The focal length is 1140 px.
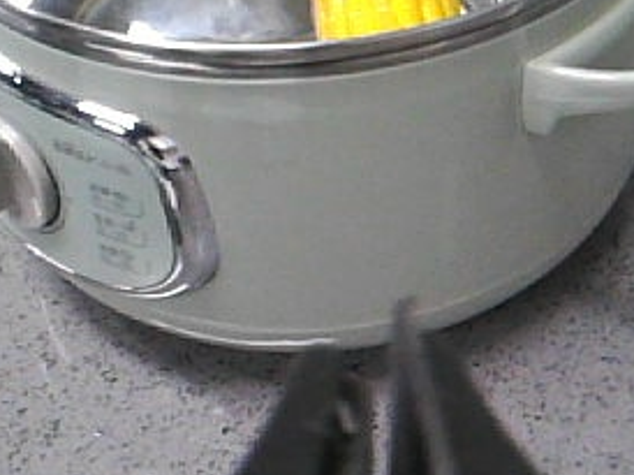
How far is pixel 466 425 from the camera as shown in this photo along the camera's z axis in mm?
95

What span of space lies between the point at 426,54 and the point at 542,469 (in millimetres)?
143

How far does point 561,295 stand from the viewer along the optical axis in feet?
1.319

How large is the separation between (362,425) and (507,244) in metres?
0.257

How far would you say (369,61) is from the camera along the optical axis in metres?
0.284

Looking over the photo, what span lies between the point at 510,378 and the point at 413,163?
10.4 centimetres

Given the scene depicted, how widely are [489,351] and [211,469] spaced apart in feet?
0.325

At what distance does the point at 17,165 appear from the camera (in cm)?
32.9

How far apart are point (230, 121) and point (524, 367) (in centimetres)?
14.7

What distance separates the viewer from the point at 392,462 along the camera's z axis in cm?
10.5

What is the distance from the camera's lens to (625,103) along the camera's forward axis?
296mm

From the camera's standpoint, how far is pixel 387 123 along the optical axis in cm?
29.8

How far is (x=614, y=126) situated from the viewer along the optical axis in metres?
0.349

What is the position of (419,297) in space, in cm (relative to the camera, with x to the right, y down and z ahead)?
(3.1, 1.8, 35.1)

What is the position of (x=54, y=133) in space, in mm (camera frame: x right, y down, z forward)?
(-72, -29, 316)

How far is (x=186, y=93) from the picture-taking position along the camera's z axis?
29.1cm

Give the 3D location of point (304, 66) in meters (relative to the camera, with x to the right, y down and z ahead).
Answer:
(-0.003, -0.043, 0.283)
